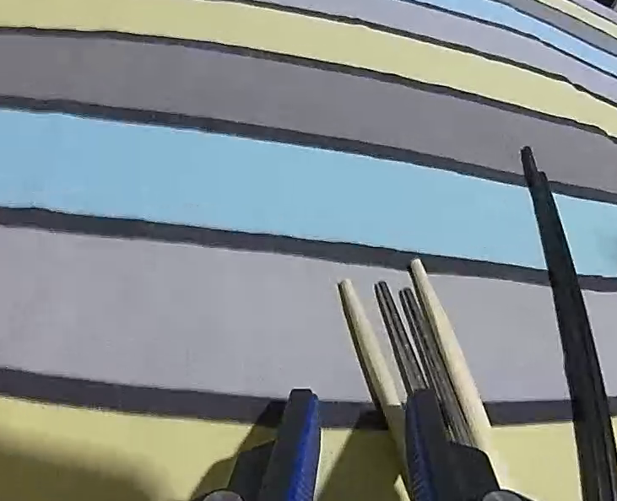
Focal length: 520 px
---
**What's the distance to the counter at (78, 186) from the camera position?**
153mm

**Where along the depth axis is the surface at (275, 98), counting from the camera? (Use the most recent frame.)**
200mm

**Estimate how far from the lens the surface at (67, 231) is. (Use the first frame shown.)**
142mm

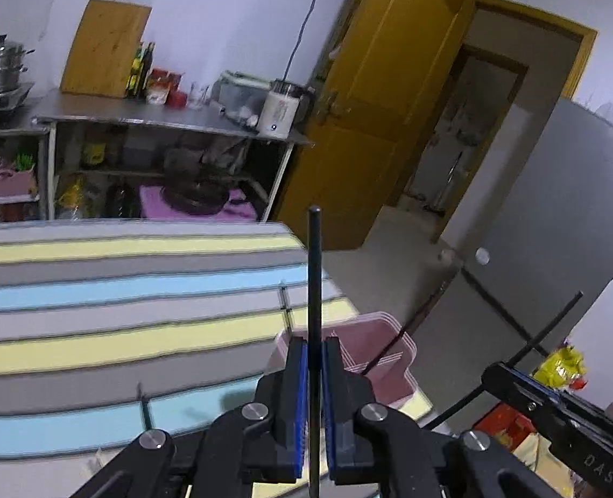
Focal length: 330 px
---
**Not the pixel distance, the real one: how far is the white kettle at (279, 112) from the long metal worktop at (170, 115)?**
448mm

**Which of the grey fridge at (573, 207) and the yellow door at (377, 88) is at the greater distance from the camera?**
The yellow door

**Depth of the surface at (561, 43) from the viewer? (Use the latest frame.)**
1819mm

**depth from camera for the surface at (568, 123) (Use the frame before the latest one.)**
253mm

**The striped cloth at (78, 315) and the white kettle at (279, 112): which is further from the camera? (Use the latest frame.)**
The white kettle

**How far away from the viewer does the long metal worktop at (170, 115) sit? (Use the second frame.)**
1172mm

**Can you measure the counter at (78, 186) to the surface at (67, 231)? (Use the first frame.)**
18mm

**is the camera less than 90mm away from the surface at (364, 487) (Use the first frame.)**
No

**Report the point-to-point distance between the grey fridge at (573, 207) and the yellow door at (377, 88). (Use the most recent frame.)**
1143mm

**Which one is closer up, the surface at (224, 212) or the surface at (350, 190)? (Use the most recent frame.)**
The surface at (224, 212)

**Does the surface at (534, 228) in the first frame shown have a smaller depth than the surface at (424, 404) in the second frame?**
Yes

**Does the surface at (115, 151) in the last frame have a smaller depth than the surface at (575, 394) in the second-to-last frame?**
No

